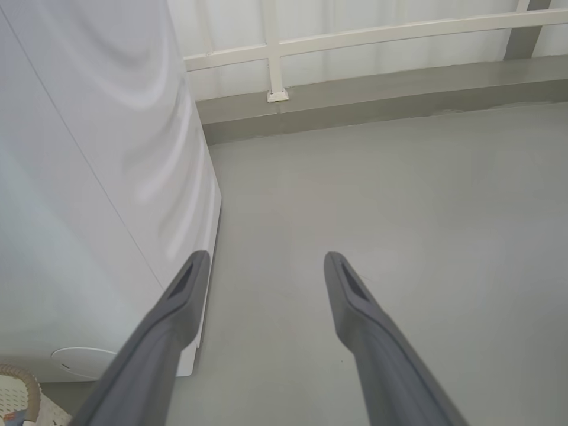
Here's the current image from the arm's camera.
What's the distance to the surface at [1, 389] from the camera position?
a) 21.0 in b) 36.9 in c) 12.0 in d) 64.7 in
c
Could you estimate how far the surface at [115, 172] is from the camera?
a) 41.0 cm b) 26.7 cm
b
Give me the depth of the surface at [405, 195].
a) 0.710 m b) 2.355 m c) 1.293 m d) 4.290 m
a
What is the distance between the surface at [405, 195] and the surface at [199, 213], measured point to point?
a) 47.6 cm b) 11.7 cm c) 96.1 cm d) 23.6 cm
a
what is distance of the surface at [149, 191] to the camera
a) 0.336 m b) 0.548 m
a
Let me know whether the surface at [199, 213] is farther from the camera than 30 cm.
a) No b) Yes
b
